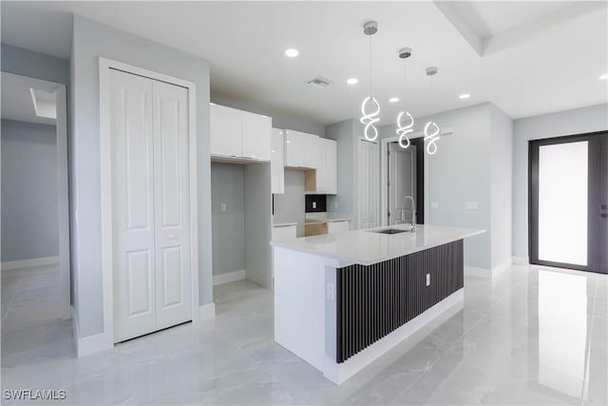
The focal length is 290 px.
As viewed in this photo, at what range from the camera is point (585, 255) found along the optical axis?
482 cm

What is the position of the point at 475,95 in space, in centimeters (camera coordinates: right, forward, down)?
(245, 410, -153)

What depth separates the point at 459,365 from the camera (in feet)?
7.07

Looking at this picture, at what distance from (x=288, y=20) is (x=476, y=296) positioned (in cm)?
381

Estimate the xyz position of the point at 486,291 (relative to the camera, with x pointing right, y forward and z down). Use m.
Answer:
(2.47, 3.88, 1.19)

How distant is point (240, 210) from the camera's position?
4504 millimetres

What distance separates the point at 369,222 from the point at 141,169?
4.03 m

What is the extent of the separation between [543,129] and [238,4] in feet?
18.6

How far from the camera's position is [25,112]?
15.8ft

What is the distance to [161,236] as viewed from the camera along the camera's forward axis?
2.72 meters

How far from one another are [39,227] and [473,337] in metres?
7.36

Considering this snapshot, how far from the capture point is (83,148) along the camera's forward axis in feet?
7.64

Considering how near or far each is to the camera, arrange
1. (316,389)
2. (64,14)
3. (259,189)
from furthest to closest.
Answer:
1. (259,189)
2. (64,14)
3. (316,389)

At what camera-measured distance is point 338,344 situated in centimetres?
194

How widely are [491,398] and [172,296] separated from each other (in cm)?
268

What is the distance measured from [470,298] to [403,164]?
325 centimetres

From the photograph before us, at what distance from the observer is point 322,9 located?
7.20ft

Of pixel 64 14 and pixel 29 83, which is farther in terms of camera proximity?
pixel 29 83

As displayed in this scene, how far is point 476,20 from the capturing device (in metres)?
2.62

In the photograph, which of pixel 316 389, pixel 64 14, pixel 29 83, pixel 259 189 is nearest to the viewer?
pixel 316 389

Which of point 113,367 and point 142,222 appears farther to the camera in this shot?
point 142,222

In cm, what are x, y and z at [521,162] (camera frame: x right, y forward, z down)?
(405, 536, -76)

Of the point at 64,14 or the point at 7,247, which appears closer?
the point at 64,14
